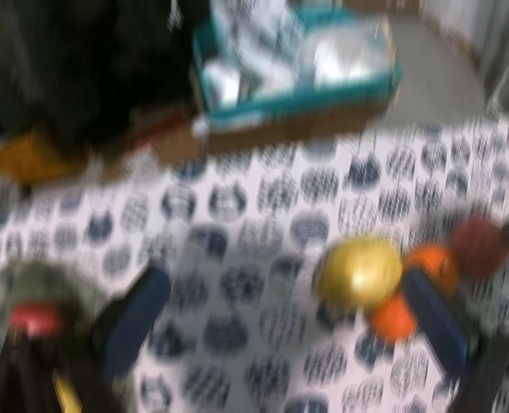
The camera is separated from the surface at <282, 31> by 407 millimetres.
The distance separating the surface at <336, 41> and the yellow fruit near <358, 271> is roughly 385 millimetres.
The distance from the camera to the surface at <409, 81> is 928 millimetres.
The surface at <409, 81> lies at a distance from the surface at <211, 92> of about 896 millimetres.
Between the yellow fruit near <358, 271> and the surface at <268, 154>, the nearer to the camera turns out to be the yellow fruit near <358, 271>.
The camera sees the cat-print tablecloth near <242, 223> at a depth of 272 millimetres.
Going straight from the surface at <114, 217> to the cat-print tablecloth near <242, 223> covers 139 millimetres.
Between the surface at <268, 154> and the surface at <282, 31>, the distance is 269 millimetres.
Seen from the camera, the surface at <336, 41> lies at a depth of 393 millimetres.
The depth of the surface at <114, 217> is 276 millimetres.
